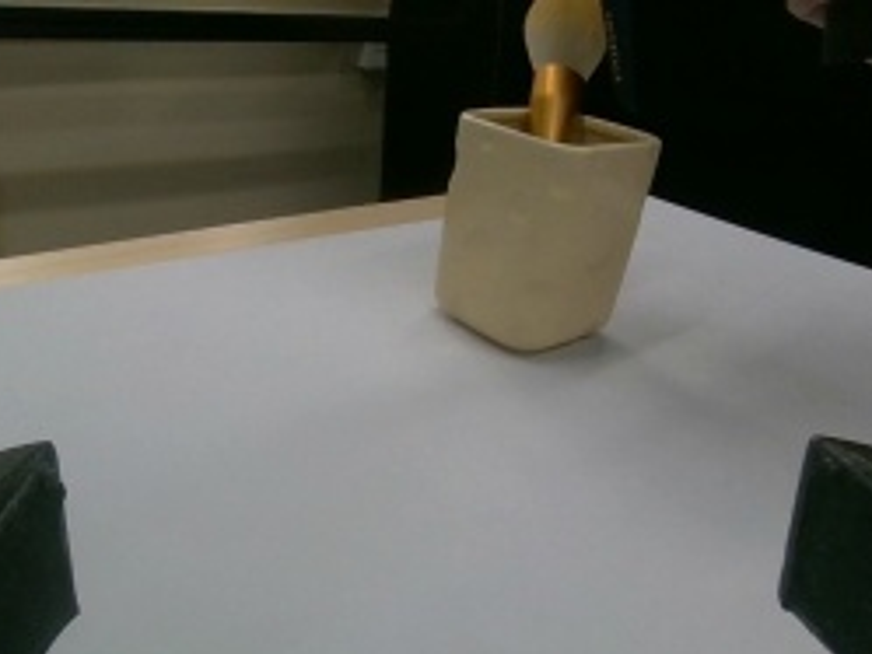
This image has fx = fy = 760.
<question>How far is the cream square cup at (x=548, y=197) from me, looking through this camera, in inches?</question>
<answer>That's 13.9 inches.</answer>
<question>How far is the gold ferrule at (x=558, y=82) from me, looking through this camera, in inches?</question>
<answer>That's 14.8 inches.</answer>
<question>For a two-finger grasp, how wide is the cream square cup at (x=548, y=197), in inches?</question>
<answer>About 3.8 inches across.</answer>
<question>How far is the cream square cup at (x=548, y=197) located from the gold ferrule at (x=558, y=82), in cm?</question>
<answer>The distance is about 6.8 centimeters.</answer>
